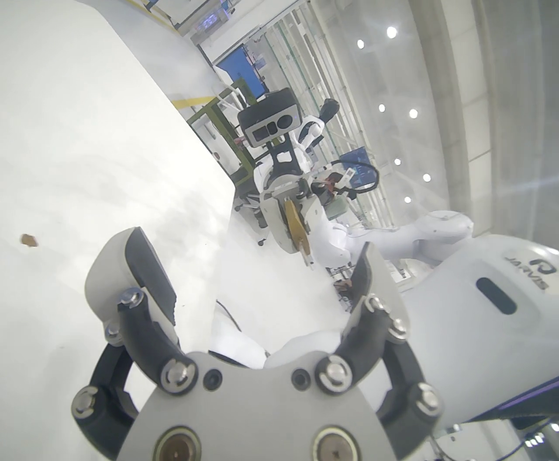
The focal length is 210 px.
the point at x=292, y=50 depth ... 429.6 cm
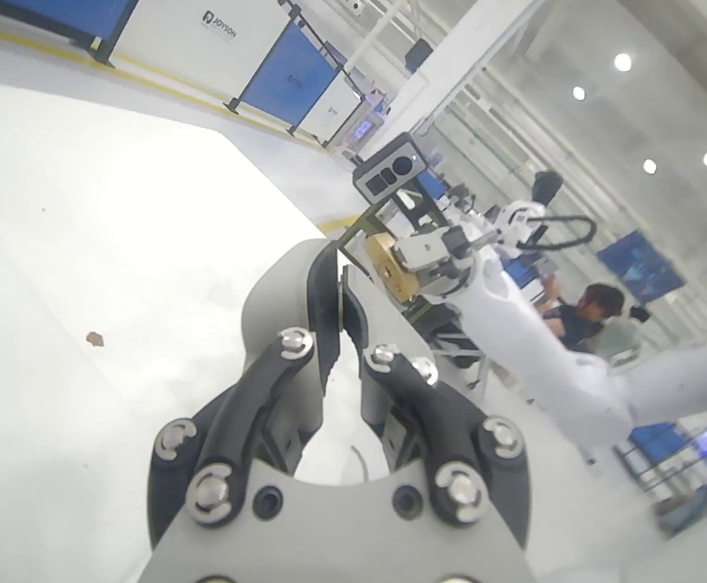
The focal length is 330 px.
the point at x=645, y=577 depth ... 27.2 cm
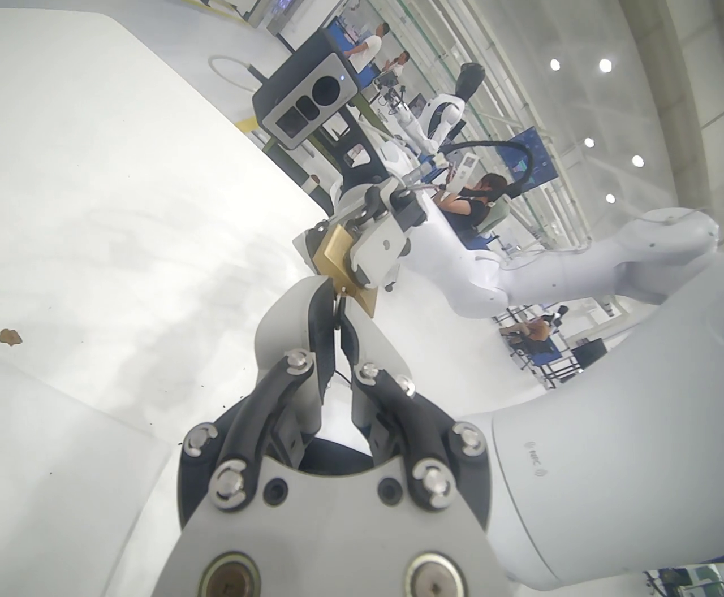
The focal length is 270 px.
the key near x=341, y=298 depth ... 12.8 cm
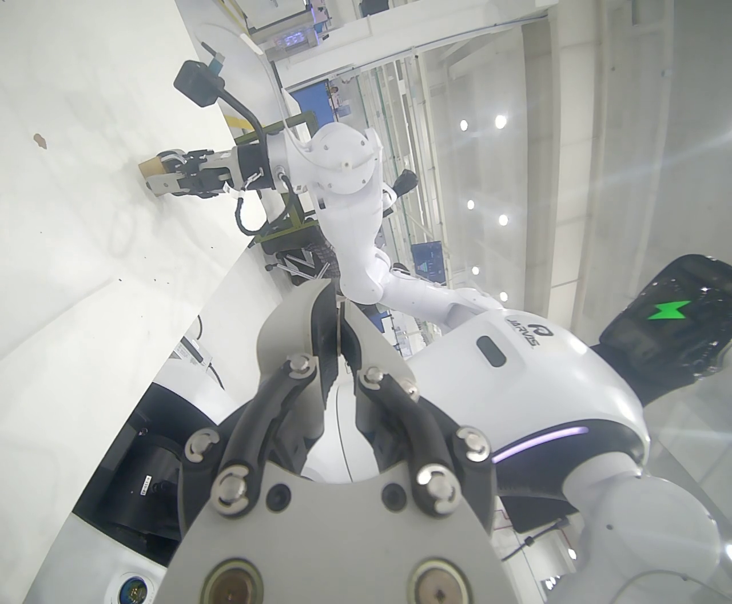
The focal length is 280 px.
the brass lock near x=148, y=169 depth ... 34.8 cm
